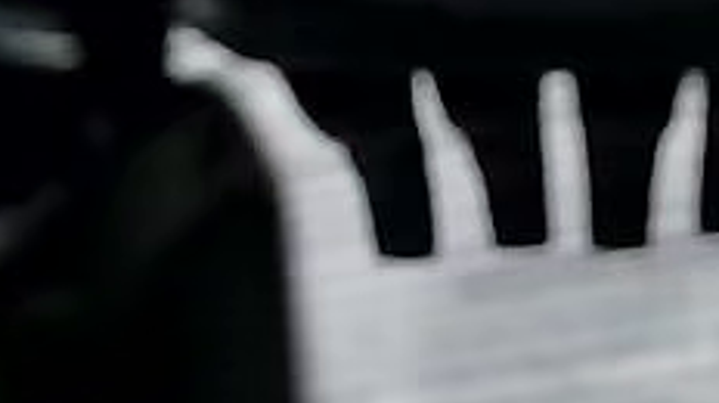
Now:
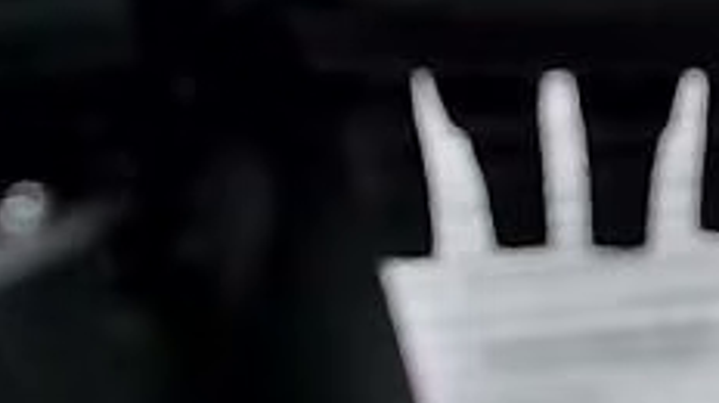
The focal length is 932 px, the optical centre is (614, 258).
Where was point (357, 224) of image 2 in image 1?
on the gripper
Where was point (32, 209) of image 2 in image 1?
moved
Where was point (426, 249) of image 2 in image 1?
on the gripper
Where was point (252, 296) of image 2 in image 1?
on the gripper
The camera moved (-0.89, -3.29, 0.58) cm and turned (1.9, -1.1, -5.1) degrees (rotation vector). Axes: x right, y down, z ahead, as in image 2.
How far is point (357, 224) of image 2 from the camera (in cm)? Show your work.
In image 1: it moves with the camera, so can't triangulate
Depth by eye ≈ 6.2 cm
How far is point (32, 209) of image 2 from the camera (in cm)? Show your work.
In image 1: it moved, so can't triangulate
Depth by eye ≈ 5.0 cm
